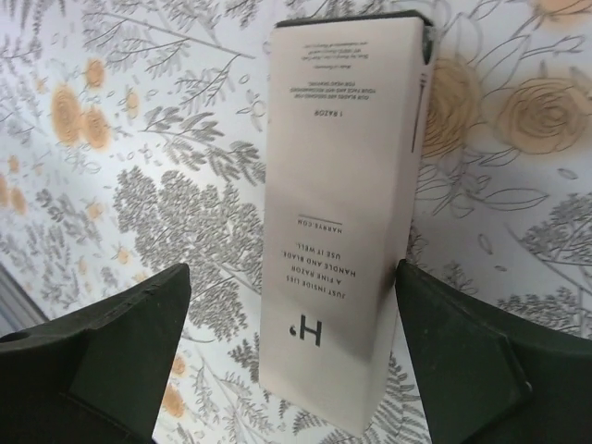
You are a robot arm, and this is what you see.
How far away from the viewer does the surface at x=30, y=113 sit? Tell me briefly.
I'd say 31.8 cm.
camera to the box located at x=344, y=222 distance pls
Tell me briefly.
Looks like 13.7 cm.
Range to the surface at x=480, y=106? Tell me briefly.
Its depth is about 13.7 cm.
Work out how much farther the surface at x=124, y=101 lies from the camera than the surface at x=332, y=179 does. Tell me briefly.
Roughly 11.0 cm.
Which of the surface at x=496, y=338 and the surface at x=388, y=83 is the camera farther from? Tell me briefly.
The more distant is the surface at x=388, y=83.
I want to know how far the surface at x=57, y=260 is from the camera. Tell me briefly.
Around 34.8 cm.
Can you measure the surface at x=480, y=106 to the box located at x=344, y=222? Tell me briefly.
Straight line: 6.8 cm.
Distance, the surface at x=57, y=260 to the surface at x=496, y=338? Tell me briefly.
Somewhere around 38.6 cm.
